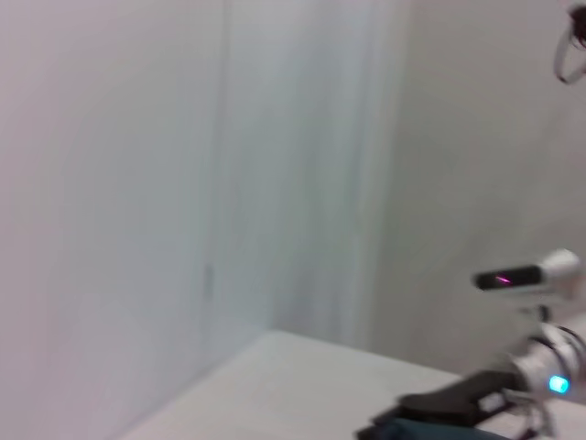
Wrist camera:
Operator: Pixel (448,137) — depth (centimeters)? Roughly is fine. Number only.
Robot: 161
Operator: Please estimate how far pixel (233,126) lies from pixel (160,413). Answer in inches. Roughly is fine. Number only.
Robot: 13
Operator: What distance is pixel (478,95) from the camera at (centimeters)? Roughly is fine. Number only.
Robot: 157
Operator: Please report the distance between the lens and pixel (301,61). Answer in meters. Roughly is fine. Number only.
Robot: 0.81
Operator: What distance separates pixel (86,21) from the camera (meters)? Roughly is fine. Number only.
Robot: 0.44
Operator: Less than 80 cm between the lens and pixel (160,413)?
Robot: yes
